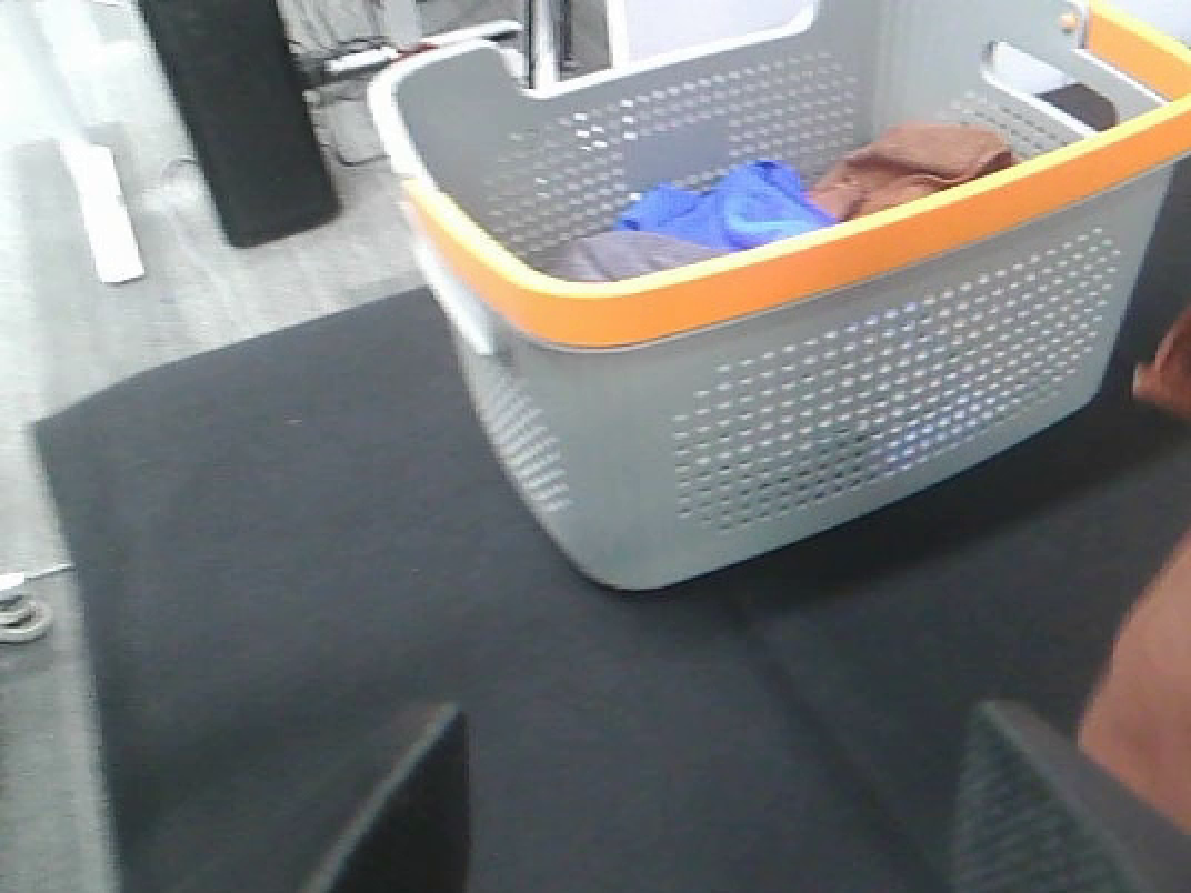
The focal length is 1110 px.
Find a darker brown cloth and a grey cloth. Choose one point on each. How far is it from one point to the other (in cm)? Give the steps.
Darker brown cloth: at (916, 161), depth ≈ 60.8 cm
Grey cloth: at (625, 254), depth ≈ 57.6 cm
Difference in the image plane ≈ 16.6 cm
Depth difference = 60.8 − 57.6 = 3.2 cm
Distance = √(difference in the image plane² + depth difference²) = √(16.6² + 3.2²) = 16.9 cm
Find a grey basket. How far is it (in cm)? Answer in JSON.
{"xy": [674, 456], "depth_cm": 45.8}
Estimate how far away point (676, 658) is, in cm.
50.5
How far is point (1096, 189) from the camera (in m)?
0.465
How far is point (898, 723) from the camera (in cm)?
48.2
